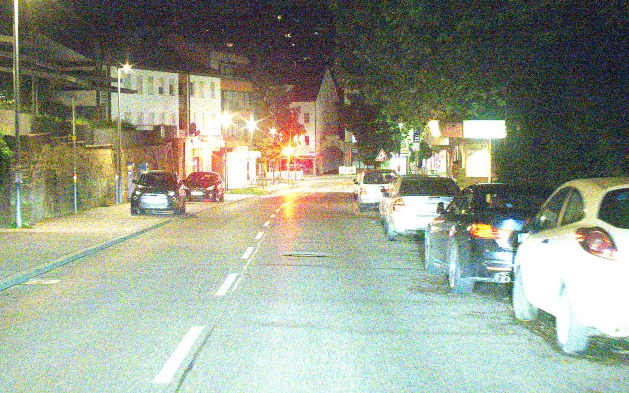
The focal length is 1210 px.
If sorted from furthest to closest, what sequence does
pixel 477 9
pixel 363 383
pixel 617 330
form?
1. pixel 477 9
2. pixel 617 330
3. pixel 363 383

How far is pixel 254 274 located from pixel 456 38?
315 inches

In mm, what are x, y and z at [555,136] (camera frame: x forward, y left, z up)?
(31686, -6281, 1547)

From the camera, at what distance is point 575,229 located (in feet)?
35.5

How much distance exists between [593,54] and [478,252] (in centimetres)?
1223

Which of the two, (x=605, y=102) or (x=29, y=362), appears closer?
(x=29, y=362)

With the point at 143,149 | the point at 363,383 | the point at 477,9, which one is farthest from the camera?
the point at 143,149

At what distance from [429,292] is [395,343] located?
479 centimetres

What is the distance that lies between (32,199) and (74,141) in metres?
11.0

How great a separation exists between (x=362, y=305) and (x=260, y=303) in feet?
4.10

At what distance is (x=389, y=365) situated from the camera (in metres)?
9.74

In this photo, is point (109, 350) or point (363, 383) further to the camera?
point (109, 350)

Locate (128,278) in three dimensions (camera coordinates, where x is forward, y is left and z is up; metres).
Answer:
(17.97, 2.76, -1.20)

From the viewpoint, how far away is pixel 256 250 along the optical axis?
2382 centimetres

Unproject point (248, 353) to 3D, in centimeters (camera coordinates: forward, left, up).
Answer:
(1017, 55, -131)

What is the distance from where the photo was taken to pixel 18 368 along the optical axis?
9.69 meters

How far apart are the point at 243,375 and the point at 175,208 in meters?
32.8

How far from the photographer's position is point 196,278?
703 inches

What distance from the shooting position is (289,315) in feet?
42.3

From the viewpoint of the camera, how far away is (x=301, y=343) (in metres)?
10.8

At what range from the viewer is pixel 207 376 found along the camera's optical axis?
918cm

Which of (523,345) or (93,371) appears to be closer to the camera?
(93,371)

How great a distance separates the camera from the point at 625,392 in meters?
8.75
